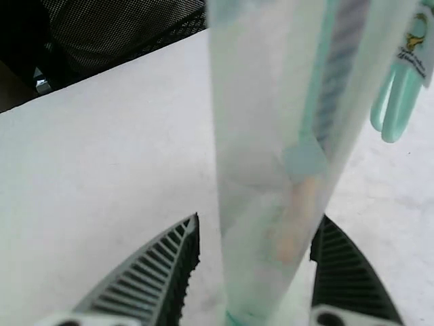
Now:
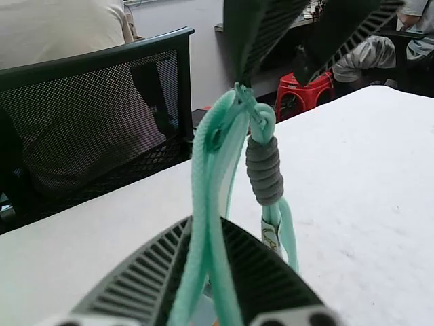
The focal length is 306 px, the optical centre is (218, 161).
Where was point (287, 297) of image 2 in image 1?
on the gripper
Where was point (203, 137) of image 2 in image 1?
moved
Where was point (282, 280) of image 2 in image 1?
on the gripper
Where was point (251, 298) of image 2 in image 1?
on the gripper
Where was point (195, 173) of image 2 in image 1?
moved
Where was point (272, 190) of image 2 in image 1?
moved
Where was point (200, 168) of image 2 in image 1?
moved
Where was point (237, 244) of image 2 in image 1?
on the gripper
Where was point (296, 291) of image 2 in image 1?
on the gripper
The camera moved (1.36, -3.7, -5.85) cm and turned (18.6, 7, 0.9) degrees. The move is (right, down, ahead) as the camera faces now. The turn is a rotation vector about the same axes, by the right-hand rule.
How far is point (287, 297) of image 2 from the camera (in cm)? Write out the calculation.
Same point in image 1: it moves with the camera, so can't triangulate
Estimated depth ≈ 8.8 cm
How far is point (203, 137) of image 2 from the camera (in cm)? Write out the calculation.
Same point in image 1: it moved, so can't triangulate
Estimated depth ≈ 13.3 cm
